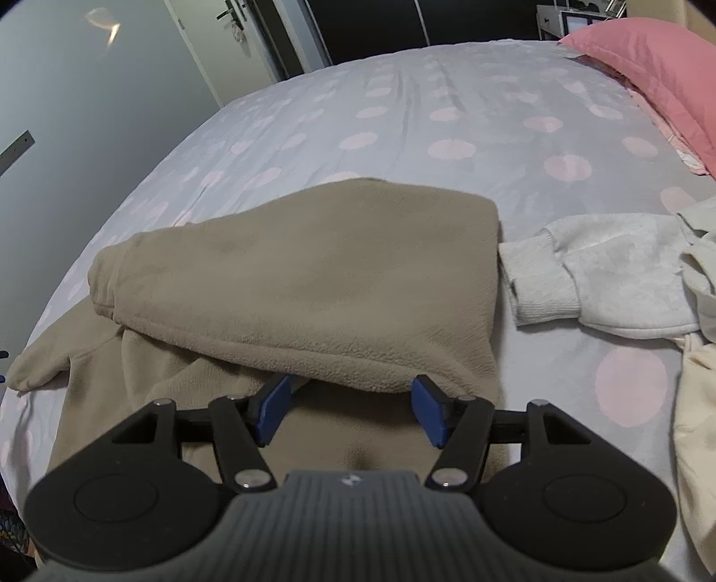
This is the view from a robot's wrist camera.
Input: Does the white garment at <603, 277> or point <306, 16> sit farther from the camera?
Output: Point <306, 16> is more distant.
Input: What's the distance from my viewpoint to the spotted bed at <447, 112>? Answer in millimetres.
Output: 535 mm or so.
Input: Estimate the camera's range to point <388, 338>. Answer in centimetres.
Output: 19.3 cm from the camera.
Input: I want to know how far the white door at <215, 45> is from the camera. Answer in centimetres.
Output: Somewhere near 167.5 cm.
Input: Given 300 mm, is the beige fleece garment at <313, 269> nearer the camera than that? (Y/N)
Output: Y.
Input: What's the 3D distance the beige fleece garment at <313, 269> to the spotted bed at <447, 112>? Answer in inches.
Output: Just about 18.9 in.
